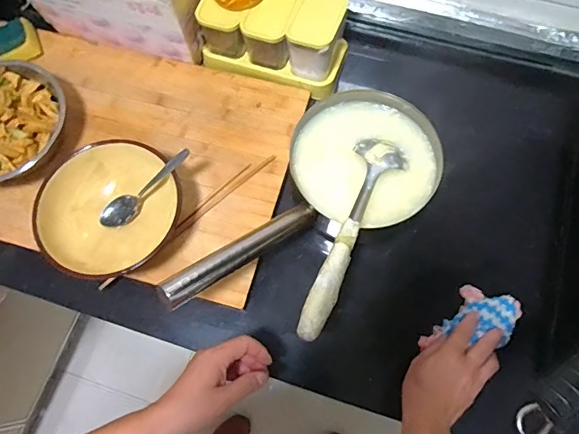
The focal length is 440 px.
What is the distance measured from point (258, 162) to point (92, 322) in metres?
0.92

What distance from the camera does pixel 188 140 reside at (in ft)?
2.11

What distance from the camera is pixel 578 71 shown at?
65.3cm

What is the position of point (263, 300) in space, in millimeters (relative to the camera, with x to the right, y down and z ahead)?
(-35, 113, 598)

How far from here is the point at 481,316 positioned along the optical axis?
542mm

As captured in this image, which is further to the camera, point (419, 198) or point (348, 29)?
point (348, 29)

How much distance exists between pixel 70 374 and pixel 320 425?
2.364ft

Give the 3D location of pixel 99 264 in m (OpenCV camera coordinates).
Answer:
(-0.245, 0.061, 0.572)

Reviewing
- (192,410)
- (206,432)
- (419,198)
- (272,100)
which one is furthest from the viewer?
(206,432)

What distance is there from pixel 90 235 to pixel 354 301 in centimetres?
36.1

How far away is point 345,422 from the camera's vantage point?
1.23 metres

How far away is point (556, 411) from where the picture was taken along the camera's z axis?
316 millimetres

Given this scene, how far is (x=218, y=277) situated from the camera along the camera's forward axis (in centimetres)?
49.0

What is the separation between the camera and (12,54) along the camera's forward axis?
661 mm

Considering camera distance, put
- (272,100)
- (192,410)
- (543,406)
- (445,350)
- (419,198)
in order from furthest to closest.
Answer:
(272,100) > (419,198) > (445,350) > (192,410) > (543,406)

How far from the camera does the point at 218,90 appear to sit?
0.67 metres

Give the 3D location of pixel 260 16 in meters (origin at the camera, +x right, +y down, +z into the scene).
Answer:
(-0.041, -0.285, 0.618)

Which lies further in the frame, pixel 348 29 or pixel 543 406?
pixel 348 29

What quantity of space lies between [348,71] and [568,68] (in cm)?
33.0

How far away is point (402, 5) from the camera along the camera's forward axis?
66.2 centimetres

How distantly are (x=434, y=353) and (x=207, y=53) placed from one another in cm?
53.5

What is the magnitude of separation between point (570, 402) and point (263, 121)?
1.618 ft

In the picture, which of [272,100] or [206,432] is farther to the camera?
[206,432]
